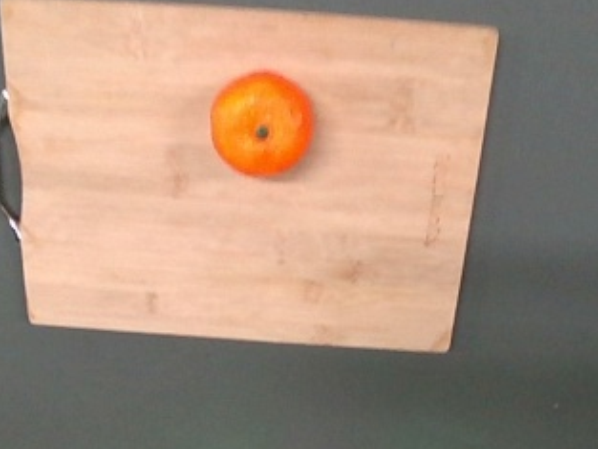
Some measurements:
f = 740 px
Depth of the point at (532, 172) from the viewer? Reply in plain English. It's about 53.9 cm away.
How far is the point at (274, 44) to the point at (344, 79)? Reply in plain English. Roughly 5.2 cm.
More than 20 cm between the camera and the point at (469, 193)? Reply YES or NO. YES
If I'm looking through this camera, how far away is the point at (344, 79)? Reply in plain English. It's about 51.1 cm away.
